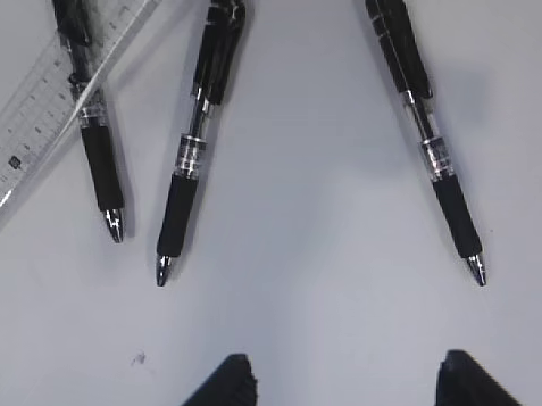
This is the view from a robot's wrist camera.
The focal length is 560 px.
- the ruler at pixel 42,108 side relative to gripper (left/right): left
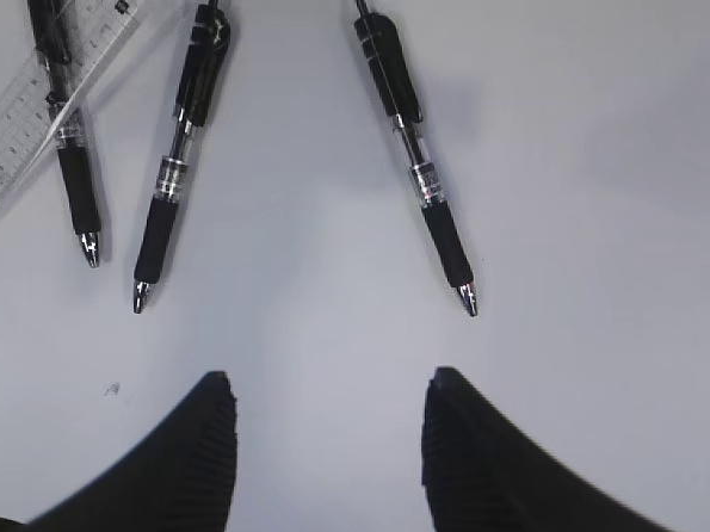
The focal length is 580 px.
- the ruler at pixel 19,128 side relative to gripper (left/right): left
